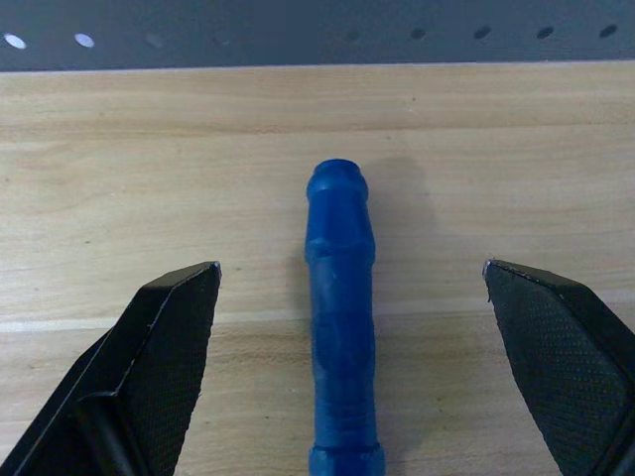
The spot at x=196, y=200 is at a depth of 0.144 m.
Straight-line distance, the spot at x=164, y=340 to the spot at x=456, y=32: 0.150 m.
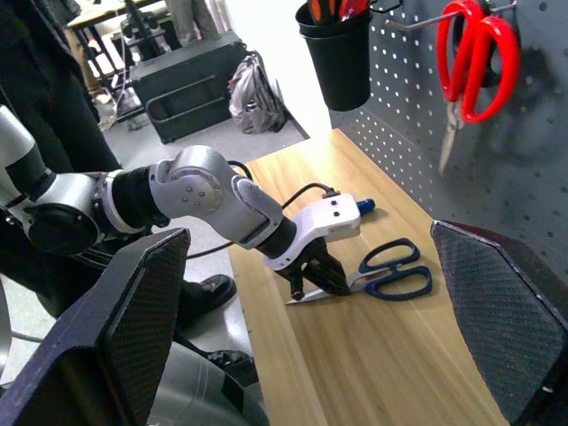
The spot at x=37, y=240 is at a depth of 0.329 m.
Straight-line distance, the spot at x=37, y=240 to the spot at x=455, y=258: 0.365 m.
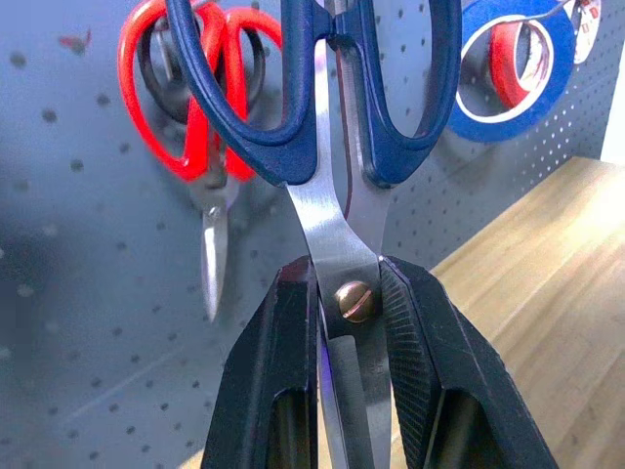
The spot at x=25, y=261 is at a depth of 0.198 m.
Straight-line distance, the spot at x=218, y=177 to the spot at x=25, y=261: 0.109 m.
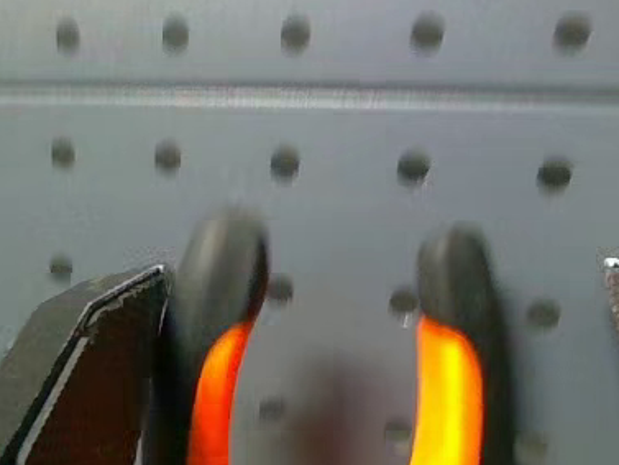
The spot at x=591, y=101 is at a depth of 0.111 m.
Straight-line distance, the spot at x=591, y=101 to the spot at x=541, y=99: 0.008 m.
